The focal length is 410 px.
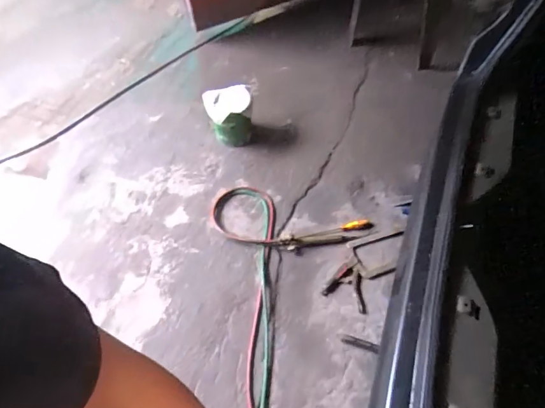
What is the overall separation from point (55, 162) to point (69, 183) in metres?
0.16

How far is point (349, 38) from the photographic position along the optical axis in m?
2.22

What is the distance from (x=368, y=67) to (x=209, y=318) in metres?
1.47

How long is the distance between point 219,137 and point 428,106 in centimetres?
94.1

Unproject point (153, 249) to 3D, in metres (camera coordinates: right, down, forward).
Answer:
(-0.436, 0.166, 1.493)

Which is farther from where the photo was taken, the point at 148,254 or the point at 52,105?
the point at 52,105

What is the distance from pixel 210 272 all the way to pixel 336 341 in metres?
0.49

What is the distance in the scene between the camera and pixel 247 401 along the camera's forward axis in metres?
1.25

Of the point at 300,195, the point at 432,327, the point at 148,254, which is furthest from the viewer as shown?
the point at 300,195

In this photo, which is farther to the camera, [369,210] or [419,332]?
[369,210]

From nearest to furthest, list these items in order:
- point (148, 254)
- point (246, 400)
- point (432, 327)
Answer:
1. point (432, 327)
2. point (246, 400)
3. point (148, 254)

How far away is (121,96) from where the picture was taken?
183.2 centimetres

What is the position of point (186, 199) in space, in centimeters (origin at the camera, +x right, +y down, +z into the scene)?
(-33.0, -1.6, 157.5)

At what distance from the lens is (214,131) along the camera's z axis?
1.66m

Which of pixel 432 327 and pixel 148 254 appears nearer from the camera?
pixel 432 327

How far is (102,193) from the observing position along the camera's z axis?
159.5 cm

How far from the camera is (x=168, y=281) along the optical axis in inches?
55.83

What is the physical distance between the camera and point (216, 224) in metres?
1.51

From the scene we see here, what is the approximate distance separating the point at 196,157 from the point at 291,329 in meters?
0.80

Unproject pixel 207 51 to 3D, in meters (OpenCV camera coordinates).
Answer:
(-0.335, -0.785, 2.095)

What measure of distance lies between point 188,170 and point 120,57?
0.69 m

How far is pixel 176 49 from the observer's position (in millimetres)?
2287

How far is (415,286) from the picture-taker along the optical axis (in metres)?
0.75
